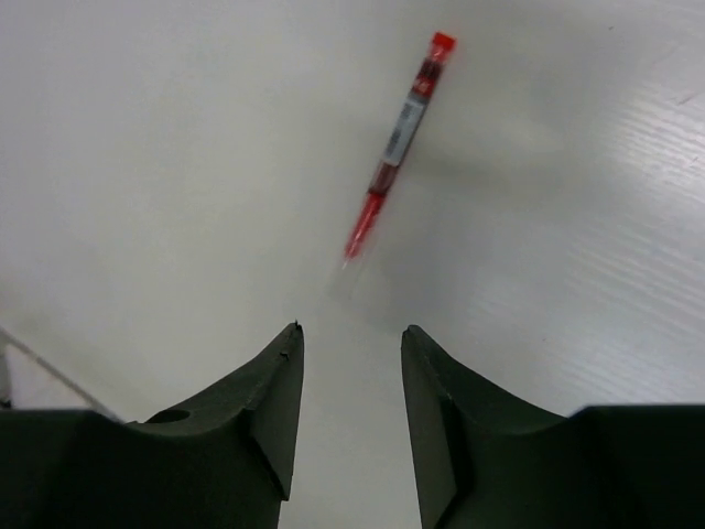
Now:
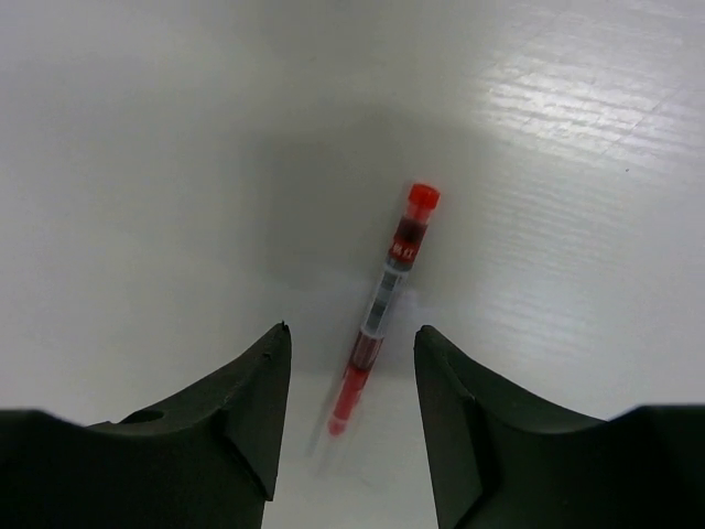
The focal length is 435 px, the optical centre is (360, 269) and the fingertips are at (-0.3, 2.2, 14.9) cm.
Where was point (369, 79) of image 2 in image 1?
out of view
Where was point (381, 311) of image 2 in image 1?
[396, 140]
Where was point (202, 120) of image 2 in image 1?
out of view
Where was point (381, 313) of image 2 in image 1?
[397, 140]
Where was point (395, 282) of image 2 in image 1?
[410, 112]
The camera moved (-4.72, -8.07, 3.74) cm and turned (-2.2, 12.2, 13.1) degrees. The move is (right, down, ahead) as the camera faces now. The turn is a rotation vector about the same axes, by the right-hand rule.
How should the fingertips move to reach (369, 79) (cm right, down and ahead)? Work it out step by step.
Match in image 1: out of view, so can't triangulate
Depth by eye ≈ 13.2 cm
Right of the camera = (x - centre x) * depth / focal length = (369 - 360) * 13.2 / 435 = 0.3 cm
Down from the camera = (y - centre y) * depth / focal length = (79 - 269) * 13.2 / 435 = -5.8 cm
From the fingertips = (right, down, depth) - fingertips = (0.3, -5.8, 13.2) - (-0.3, 2.2, 14.9) = (0.6, -8.0, -1.7) cm
Would the fingertips close on that exact spot? no
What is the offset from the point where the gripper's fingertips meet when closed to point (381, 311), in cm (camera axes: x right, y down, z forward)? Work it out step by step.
Match in image 1: (396, 140)
Lens distortion: small
Corrected for the turn = (396, 140) rotated by (2.2, -12.2, -13.1) degrees = (271, 126)
Shift in y = 126 - 311 = -185 px
Pixels from centre = 126 - 269 = -143 px
Depth = (focal length * move down - pixels from centre * move ahead) / shift = (435 * (-8.07) - (-143) * 3.74) / (-185) = (-3510.45 - (-534.82)) / (-185) = -2975.63 / (-185) = 16.1 cm
Right of the camera = (x - centre x) * depth / focal length = (381 - 360) * 16.1 / 435 = 0.8 cm
Down from the camera = (y - centre y) * depth / focal length = (311 - 269) * 16.1 / 435 = 1.6 cm
From the fingertips = (right, down, depth) - fingertips = (0.8, 1.6, 16.1) - (-0.3, 2.2, 14.9) = (1.1, -0.6, 1.2) cm
Would the fingertips close on that exact spot? maybe
